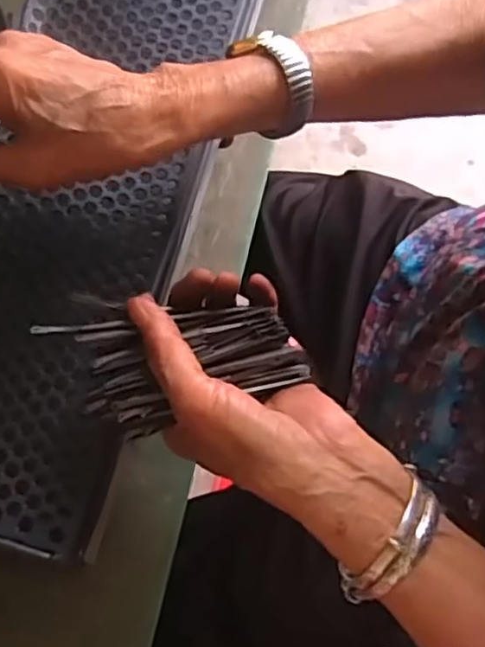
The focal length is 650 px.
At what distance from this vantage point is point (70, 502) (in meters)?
0.345

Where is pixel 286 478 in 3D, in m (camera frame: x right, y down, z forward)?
(0.018, 0.067, 0.288)

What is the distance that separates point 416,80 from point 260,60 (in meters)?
0.095

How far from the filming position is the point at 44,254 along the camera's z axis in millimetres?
378

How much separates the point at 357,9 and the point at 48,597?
1.277 meters

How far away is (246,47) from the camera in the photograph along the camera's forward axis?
0.345m

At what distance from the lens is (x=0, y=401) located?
36.0 cm

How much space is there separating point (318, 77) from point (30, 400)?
23.9 centimetres

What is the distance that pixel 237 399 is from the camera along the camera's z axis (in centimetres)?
30.3

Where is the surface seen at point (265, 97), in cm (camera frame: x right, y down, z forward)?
(1.1, -11.8, 33.1)

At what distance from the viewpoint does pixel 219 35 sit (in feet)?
1.387

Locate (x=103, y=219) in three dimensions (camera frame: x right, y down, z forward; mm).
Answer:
(-86, -64, 386)

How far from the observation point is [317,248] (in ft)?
1.879

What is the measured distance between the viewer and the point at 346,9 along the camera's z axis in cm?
131.8

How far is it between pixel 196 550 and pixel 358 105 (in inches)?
12.52

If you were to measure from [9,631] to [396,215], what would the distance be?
0.417 metres

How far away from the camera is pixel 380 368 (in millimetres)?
509
